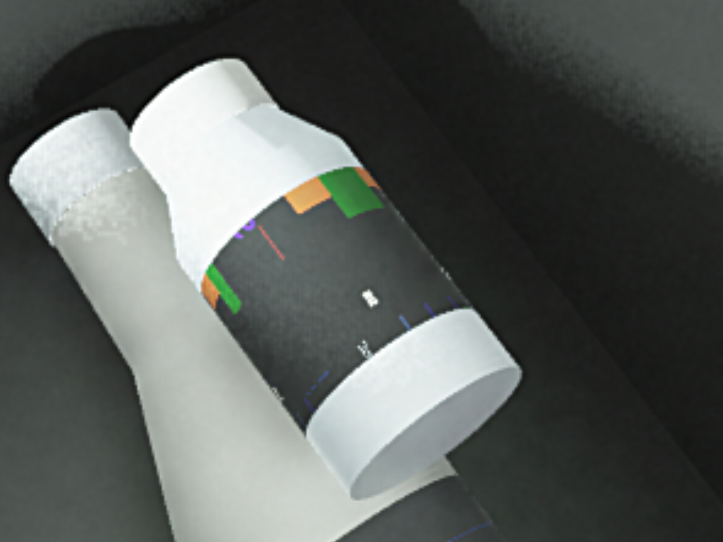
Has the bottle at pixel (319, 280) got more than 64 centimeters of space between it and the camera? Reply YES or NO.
NO
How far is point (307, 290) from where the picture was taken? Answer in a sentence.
Seen from the camera, point (307, 290) lies at a depth of 40.9 centimeters.
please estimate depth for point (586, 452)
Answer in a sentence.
Measured from the camera, point (586, 452) is 50.5 centimeters away.
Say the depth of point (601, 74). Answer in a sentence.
Seen from the camera, point (601, 74) lies at a depth of 44.1 centimeters.
